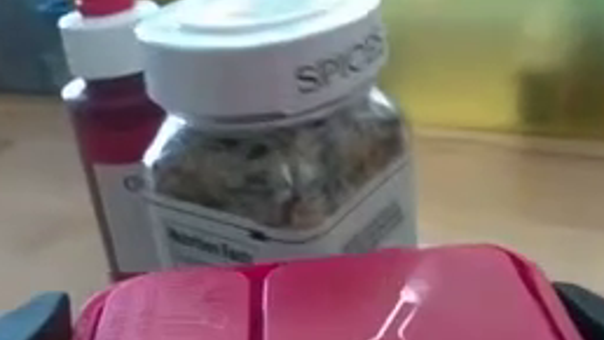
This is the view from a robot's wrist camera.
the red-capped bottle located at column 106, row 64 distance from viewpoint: 0.199 metres
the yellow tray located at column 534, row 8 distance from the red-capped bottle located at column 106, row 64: 0.179 metres
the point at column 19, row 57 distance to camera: 0.452 metres
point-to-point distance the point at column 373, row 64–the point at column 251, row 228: 0.038 metres
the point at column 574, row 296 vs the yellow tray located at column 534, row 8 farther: the yellow tray located at column 534, row 8
